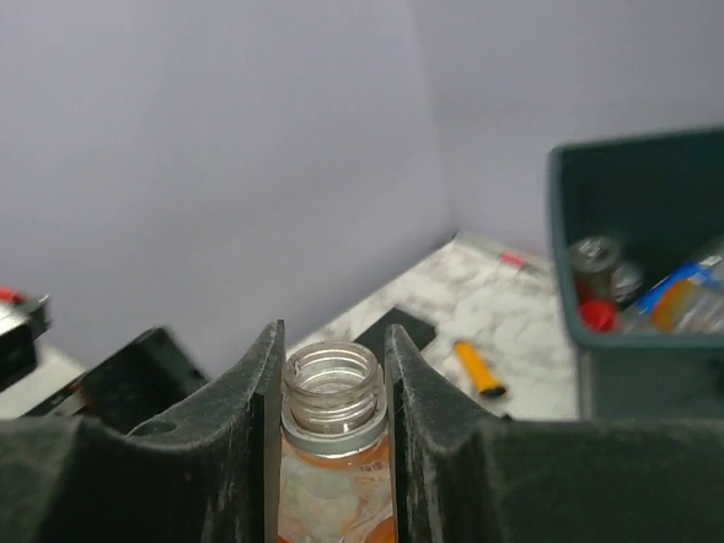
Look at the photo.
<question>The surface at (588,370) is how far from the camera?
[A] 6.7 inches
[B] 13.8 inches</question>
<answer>[B]</answer>
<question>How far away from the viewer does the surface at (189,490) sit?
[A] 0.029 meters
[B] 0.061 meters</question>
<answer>[B]</answer>
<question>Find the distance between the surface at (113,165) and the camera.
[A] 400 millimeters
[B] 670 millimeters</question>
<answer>[B]</answer>
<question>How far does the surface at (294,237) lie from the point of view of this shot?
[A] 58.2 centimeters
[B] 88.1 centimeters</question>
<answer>[B]</answer>
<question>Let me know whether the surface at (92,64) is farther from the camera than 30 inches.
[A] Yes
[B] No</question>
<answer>[B]</answer>
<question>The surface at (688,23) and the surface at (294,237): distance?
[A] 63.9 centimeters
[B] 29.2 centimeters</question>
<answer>[A]</answer>
